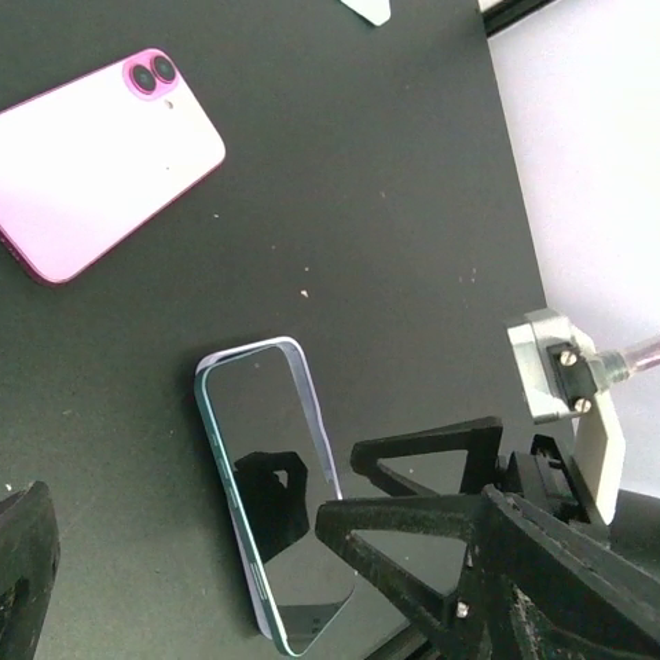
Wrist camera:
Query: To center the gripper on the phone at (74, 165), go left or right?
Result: Left.
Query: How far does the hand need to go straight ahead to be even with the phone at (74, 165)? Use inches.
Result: 6.8 in.
